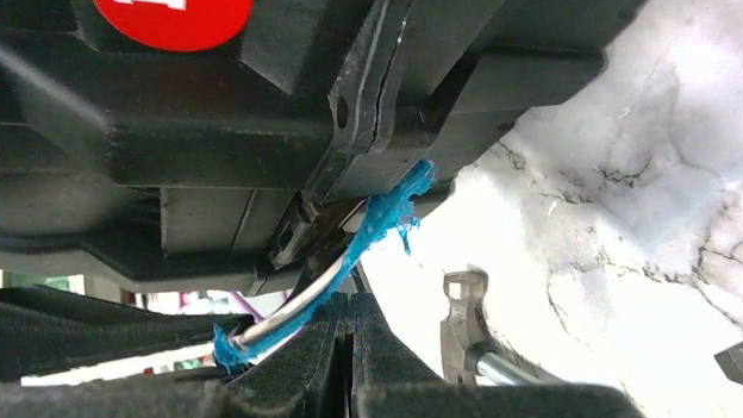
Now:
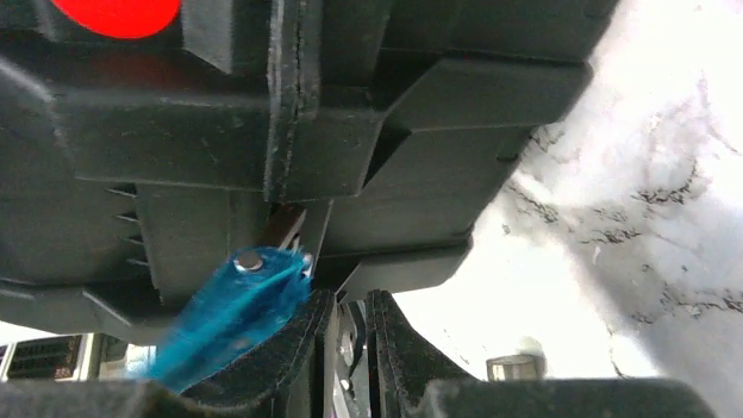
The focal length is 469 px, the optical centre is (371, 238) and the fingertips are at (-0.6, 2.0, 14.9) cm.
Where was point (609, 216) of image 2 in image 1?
[570, 179]
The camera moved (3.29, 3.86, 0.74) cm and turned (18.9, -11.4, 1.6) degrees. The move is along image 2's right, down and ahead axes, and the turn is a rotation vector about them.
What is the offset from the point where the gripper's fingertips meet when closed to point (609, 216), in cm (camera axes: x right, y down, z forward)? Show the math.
Match in image 1: (570, 179)
Lens distortion: small
Without the rotation = (570, 179) rotated by (-18.9, 11.4, -1.6) degrees = (696, 330)
Disparity in y = 330 - 216 = 114 px
Pixels from centre = 330 - 238 = 92 px
Depth = (focal length × move down - pixels from centre × move ahead) / disparity = (469 × 3.86 - 92 × 0.74) / 114 = (1810.34 - 68.08) / 114 = 1742.26 / 114 = 15.3 cm
Right of the camera = (x - centre x) × depth / focal length = (609 - 371) × 15.3 / 469 = 7.8 cm
Down from the camera = (y - centre y) × depth / focal length = (216 - 238) × 15.3 / 469 = -0.7 cm
Offset = (right, down, depth) - fingertips = (7.8, -0.7, 15.3) - (-0.6, 2.0, 14.9) = (8.4, -2.7, 0.4) cm
Is that point where the fingertips would close? no
